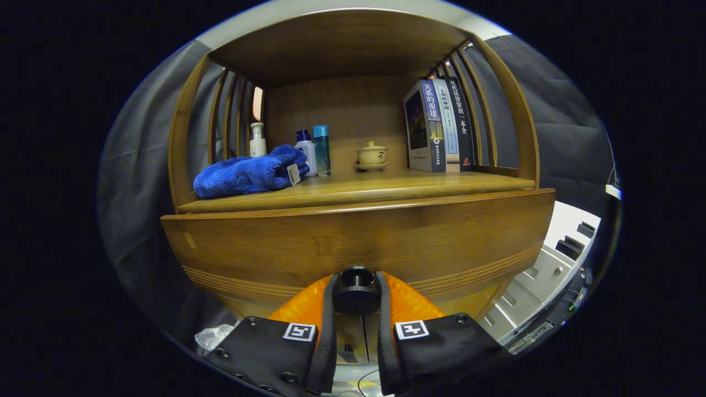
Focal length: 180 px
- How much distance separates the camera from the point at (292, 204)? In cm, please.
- approx. 18.4 cm
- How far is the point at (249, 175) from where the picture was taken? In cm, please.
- approx. 21.3 cm
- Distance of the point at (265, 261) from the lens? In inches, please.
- approx. 6.7 in
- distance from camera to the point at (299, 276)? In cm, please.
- approx. 17.0 cm
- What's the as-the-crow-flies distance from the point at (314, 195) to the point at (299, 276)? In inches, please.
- approx. 4.0 in
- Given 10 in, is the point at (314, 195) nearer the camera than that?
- yes
